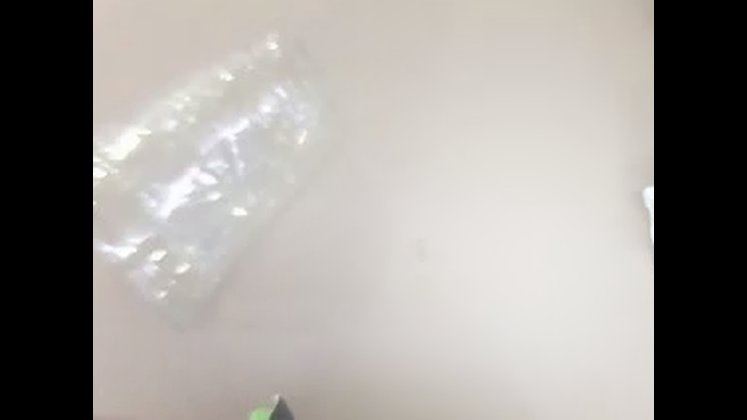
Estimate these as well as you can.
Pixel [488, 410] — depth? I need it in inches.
11.8

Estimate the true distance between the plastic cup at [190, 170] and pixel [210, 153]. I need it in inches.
0.5

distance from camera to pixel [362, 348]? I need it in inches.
12.1

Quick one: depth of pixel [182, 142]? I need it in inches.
12.9

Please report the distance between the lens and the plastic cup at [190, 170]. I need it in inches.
12.8

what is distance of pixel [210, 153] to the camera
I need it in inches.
12.9

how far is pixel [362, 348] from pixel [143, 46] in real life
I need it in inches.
7.2

